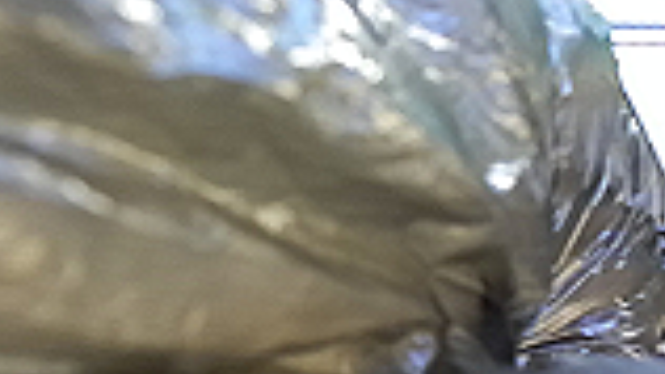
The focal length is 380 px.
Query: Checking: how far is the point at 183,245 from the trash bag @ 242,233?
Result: 10 millimeters
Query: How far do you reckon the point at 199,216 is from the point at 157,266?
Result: 10 millimeters
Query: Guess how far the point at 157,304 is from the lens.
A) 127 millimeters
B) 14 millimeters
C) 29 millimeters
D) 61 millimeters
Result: D) 61 millimeters
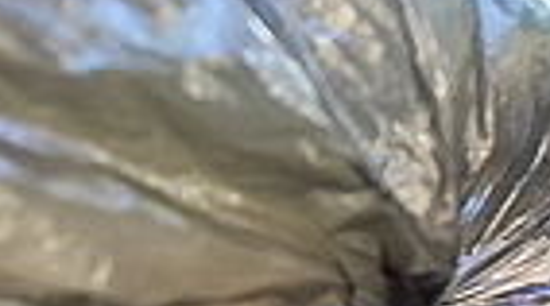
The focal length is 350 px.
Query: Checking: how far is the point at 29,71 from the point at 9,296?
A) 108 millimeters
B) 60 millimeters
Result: B) 60 millimeters
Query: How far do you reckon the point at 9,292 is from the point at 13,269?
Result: 7 millimeters
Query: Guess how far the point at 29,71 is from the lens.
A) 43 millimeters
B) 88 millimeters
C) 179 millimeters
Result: B) 88 millimeters
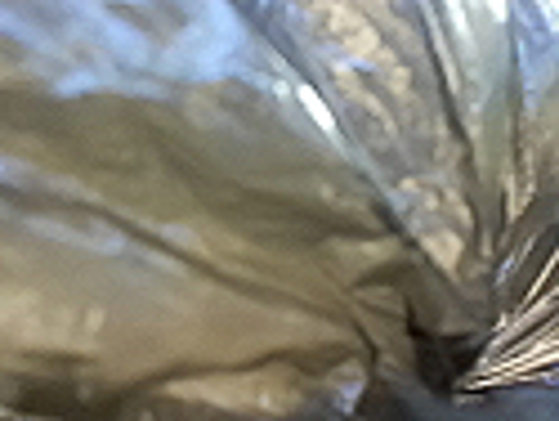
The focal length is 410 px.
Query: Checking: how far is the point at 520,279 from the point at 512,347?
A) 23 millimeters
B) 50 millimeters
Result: A) 23 millimeters
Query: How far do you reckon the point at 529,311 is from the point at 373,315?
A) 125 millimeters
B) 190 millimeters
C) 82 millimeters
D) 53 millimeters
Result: D) 53 millimeters
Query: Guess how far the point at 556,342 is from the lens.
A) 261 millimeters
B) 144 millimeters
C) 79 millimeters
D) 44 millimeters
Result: B) 144 millimeters
